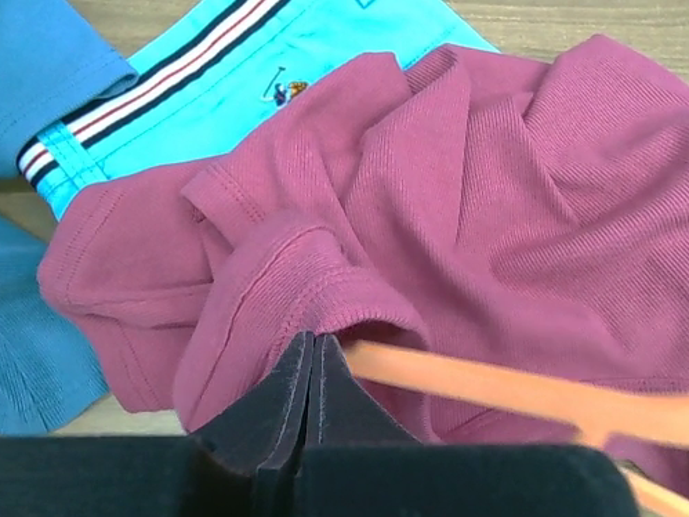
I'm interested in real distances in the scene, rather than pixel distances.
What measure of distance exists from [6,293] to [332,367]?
0.221 metres

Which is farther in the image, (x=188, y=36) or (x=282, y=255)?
(x=188, y=36)

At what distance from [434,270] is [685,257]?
0.369 ft

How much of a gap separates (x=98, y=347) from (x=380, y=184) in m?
0.146

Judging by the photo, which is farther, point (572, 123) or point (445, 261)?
point (572, 123)

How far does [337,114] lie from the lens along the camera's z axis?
9.42 inches

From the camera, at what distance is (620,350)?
0.239 meters

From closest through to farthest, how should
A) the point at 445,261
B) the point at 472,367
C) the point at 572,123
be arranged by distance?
1. the point at 472,367
2. the point at 445,261
3. the point at 572,123

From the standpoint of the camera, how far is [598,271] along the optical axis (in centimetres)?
24.5

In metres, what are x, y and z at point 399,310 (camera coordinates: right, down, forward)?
(0.016, 0.016, 0.161)

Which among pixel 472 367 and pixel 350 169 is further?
pixel 350 169

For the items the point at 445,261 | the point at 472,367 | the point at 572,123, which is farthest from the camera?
the point at 572,123

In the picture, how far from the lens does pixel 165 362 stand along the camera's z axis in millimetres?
241

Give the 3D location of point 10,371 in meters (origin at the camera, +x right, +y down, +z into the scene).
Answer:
(-0.170, 0.057, 0.269)

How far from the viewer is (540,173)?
0.813 ft

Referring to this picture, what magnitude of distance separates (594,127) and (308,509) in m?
0.269

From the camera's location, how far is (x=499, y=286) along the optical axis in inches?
9.16

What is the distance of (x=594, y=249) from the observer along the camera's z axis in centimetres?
24.3

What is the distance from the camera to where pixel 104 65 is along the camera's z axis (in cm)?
25.2

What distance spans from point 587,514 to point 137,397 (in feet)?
0.782

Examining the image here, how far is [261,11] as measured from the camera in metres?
0.271

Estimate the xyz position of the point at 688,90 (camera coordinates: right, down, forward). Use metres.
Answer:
(0.168, -0.082, 0.267)

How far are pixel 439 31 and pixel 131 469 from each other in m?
0.289
